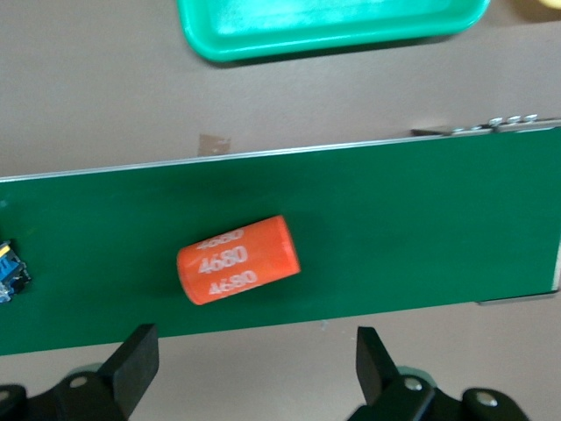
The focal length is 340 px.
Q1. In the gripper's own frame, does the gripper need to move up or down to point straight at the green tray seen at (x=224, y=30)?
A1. Up

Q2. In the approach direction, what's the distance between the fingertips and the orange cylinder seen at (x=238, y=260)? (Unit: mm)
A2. 78mm

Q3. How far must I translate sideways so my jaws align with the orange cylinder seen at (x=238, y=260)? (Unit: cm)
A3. Left 1.9cm

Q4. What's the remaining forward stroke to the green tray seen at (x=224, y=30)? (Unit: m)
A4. 0.149m

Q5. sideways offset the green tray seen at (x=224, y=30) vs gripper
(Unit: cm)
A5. Left 3.7cm

